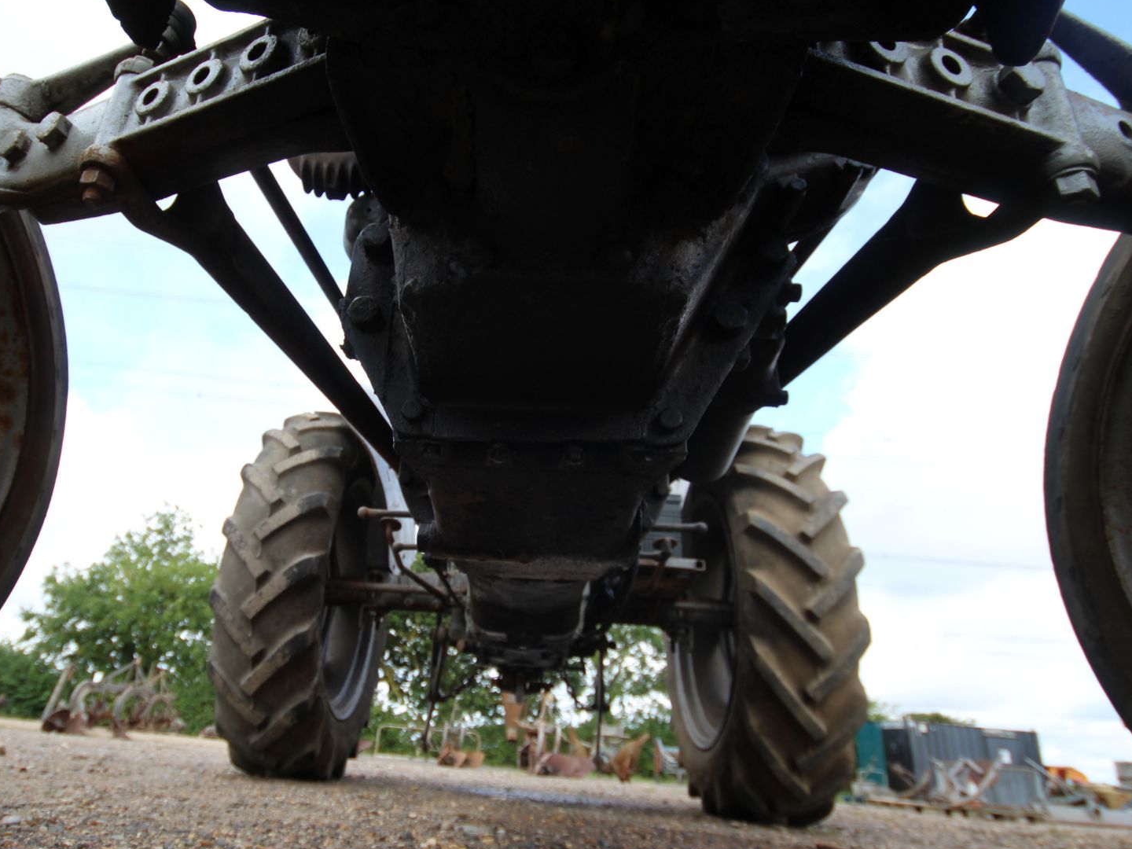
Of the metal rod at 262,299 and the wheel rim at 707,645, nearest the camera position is the metal rod.
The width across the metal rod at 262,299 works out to 0.06 m.
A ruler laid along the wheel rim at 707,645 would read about 0.71 m.
